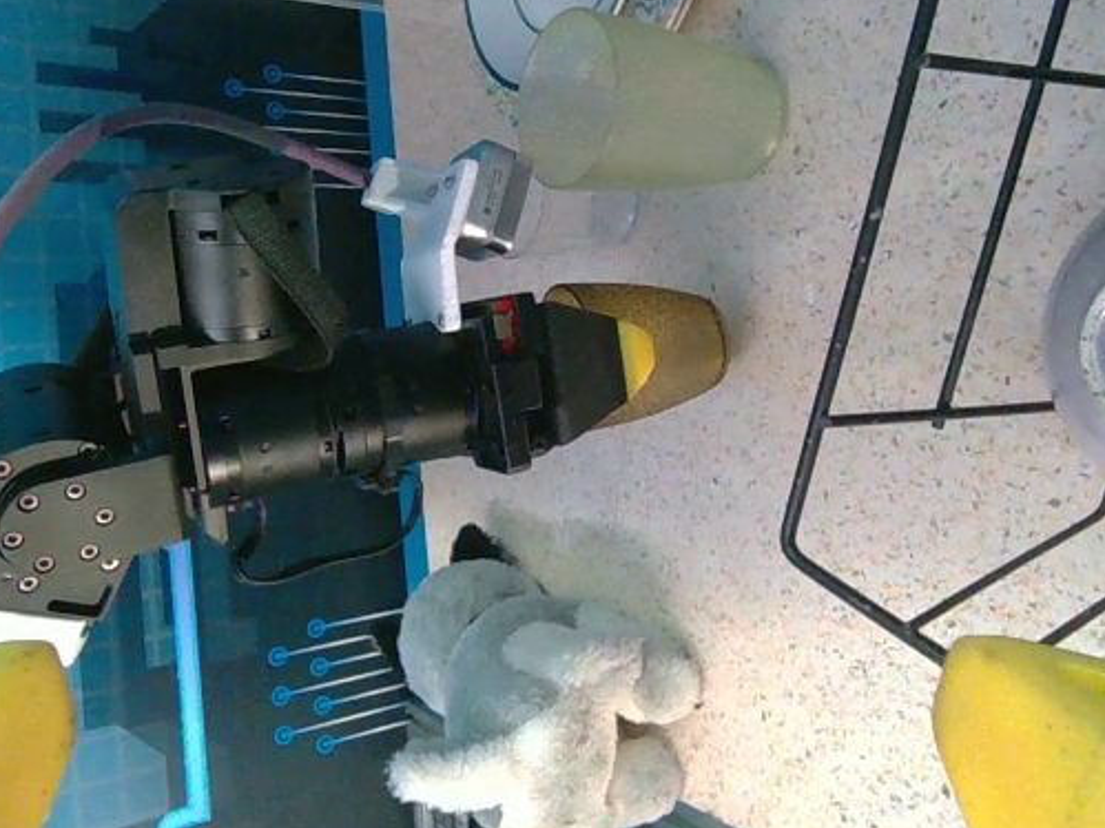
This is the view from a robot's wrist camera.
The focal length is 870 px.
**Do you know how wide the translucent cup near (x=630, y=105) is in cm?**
7.0

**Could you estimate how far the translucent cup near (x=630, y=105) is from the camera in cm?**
36.1

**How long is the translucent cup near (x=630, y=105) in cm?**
12.7

